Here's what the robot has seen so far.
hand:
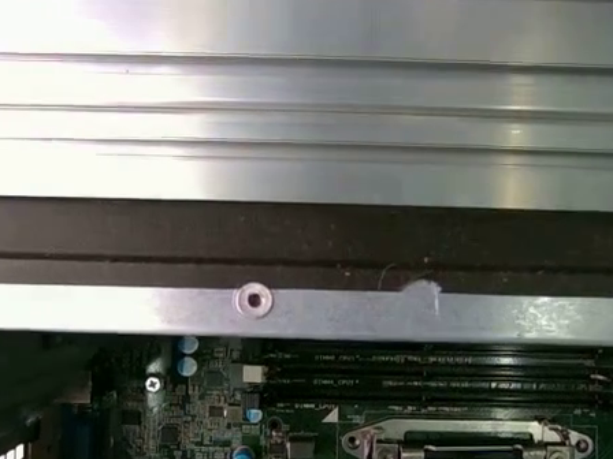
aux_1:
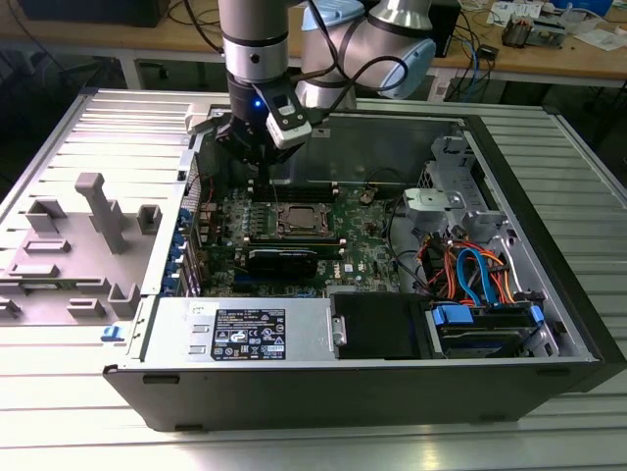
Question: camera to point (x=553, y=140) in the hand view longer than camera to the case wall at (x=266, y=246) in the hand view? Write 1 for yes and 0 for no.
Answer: 1

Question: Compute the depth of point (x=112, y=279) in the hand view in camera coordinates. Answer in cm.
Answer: roughly 7.3 cm

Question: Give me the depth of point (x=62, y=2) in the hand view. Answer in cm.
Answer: roughly 25.6 cm

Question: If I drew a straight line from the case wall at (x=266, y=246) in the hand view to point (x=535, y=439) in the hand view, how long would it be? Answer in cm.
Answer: roughly 19.3 cm

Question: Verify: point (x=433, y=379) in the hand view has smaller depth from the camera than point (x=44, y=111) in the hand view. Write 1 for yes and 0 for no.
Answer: 1

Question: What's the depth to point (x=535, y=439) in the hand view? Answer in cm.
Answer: roughly 21.7 cm

